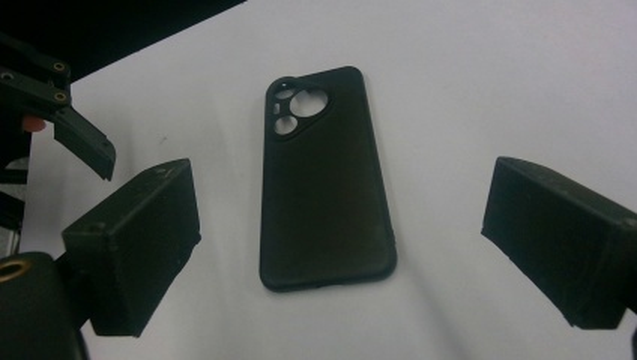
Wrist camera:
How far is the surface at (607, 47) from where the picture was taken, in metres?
The camera is 0.221 metres from the surface at (607, 47).
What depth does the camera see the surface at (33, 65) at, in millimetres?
Around 178 millimetres.
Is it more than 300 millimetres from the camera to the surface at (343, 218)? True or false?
false
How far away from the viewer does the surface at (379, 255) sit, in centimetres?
17.4 centimetres, roughly.
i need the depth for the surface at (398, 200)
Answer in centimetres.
Roughly 19.9 centimetres.
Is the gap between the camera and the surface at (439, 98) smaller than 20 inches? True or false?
true
